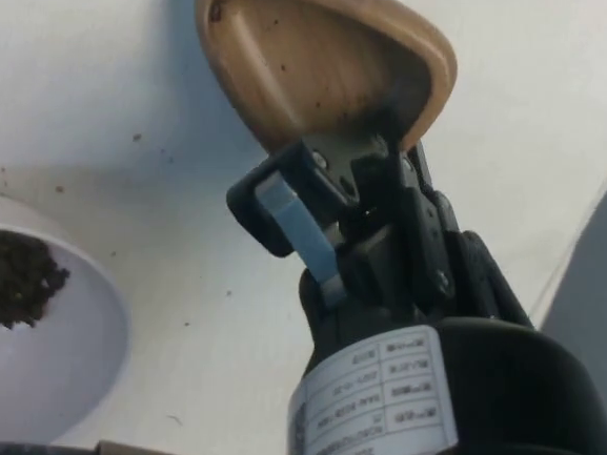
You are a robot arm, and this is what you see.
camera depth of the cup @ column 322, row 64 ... 237 millimetres
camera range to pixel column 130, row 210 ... 285 millimetres
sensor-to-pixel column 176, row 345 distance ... 342 millimetres
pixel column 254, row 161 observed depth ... 298 millimetres
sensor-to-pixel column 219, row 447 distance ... 407 millimetres
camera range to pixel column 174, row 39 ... 251 millimetres
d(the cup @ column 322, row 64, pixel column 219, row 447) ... 269 millimetres
